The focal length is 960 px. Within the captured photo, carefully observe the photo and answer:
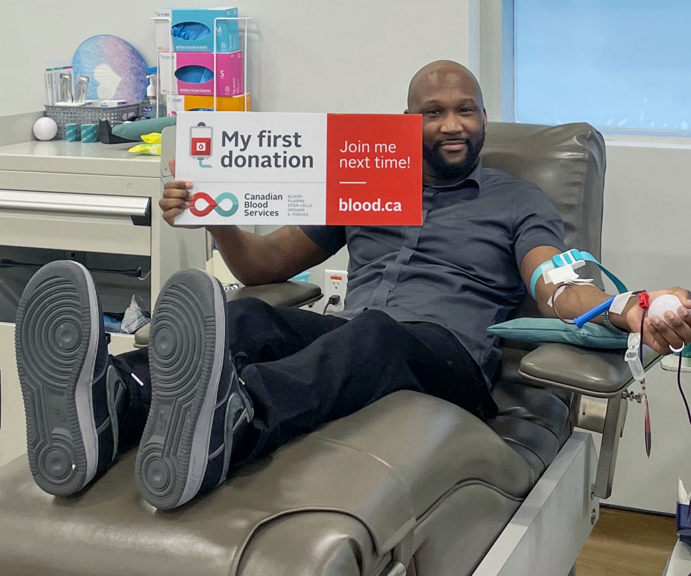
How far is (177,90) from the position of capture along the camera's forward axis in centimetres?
268

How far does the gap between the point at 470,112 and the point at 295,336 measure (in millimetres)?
636

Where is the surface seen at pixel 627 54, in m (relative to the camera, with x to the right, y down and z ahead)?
(0.73, -0.60, 2.46)

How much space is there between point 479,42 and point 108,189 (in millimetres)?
1045

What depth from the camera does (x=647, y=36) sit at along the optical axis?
2434 millimetres

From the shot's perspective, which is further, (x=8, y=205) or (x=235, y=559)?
(x=8, y=205)

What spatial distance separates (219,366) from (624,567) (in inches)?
55.6

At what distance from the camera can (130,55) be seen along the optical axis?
279 cm

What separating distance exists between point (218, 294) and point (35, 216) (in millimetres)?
1361

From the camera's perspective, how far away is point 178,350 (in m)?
1.24

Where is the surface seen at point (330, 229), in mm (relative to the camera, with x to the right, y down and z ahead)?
(-33, -128, 2113)

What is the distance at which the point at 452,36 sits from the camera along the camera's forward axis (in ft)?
8.15

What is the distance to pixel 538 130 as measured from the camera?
83.0 inches

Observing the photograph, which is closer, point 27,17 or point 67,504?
point 67,504

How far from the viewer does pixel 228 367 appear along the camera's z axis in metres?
1.26

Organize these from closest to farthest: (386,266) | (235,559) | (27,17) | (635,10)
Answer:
(235,559)
(386,266)
(635,10)
(27,17)

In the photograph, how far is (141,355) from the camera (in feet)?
4.97

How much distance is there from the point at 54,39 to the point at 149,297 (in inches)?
33.2

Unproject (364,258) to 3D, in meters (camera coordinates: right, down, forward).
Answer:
(0.04, -0.06, 2.04)

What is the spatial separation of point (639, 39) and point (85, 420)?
1.80 meters

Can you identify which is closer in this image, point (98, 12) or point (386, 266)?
point (386, 266)

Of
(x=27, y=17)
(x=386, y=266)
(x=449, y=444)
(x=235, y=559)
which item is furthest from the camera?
(x=27, y=17)

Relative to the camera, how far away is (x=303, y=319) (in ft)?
5.76
